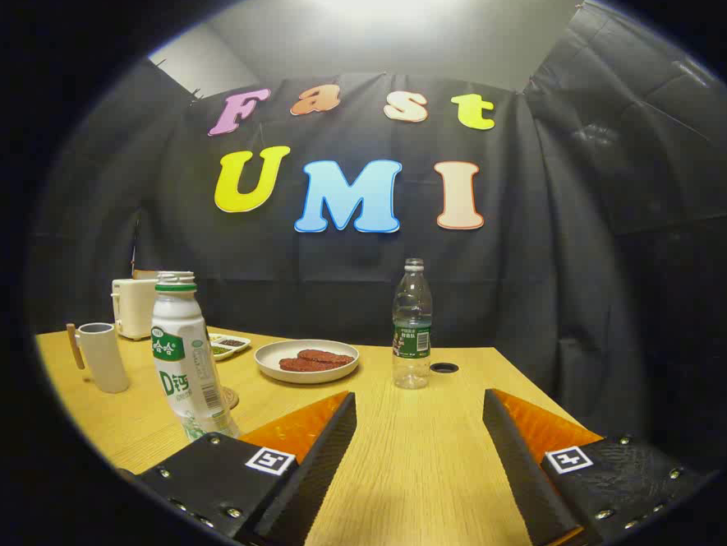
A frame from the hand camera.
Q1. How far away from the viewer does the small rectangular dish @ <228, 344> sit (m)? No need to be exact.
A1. Roughly 0.58 metres from the viewpoint.

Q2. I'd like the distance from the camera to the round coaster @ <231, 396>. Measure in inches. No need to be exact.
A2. Maybe 13 inches.

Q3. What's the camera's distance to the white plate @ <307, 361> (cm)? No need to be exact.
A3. 49 centimetres.

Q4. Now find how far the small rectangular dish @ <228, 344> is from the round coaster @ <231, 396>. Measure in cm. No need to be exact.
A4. 28 centimetres

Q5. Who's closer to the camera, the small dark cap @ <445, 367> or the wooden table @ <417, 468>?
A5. I'd say the wooden table.

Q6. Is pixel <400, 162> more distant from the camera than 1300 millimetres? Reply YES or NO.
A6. NO

